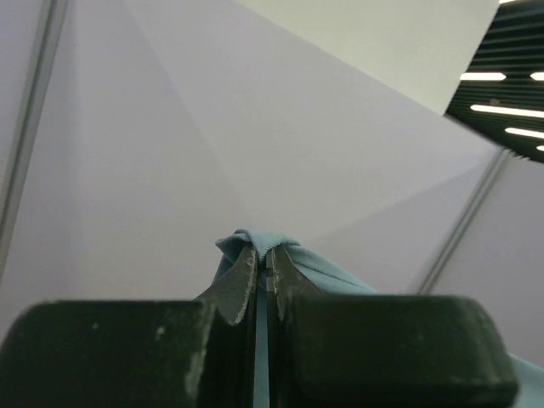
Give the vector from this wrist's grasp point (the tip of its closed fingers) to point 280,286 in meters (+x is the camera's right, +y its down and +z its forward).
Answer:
(0.005, 0.004, -0.059)

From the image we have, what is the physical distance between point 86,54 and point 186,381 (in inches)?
31.16

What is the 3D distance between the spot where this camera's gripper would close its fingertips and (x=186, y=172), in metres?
0.688

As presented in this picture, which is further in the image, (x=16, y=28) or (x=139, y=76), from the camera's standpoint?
(x=139, y=76)

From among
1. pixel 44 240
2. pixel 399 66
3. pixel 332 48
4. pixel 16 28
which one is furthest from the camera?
pixel 399 66

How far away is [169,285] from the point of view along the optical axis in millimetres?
891

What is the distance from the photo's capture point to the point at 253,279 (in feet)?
0.331

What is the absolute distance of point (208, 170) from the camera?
2.660 ft

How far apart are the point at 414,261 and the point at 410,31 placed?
2.255ft

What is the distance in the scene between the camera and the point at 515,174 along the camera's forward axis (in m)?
0.994

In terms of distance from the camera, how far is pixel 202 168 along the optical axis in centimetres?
80.5

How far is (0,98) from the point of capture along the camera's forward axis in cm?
58.5

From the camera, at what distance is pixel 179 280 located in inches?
35.20

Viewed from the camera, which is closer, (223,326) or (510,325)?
(223,326)

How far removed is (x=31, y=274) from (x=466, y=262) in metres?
1.213

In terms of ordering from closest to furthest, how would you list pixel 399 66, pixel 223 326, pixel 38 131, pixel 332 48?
pixel 223 326, pixel 38 131, pixel 332 48, pixel 399 66

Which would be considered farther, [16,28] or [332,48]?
[332,48]

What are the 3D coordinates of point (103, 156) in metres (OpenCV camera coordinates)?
(-0.377, -0.109, 0.736)

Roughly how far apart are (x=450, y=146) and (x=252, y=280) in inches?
40.46

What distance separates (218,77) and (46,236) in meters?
0.537

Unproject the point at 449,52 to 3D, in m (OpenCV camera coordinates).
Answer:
(0.498, -0.434, 0.933)

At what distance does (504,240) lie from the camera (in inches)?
38.21

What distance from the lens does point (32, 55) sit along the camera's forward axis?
0.604 m

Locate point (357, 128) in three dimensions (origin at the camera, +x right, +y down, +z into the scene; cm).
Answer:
(22.0, -20.1, 86.8)

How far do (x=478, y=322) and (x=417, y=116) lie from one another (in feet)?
3.201

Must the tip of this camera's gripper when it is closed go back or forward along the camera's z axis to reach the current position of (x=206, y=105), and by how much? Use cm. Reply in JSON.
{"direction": "forward", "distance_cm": 60.6}

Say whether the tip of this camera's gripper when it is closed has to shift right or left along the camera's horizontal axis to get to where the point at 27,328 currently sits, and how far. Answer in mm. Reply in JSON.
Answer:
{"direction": "left", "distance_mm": 21}
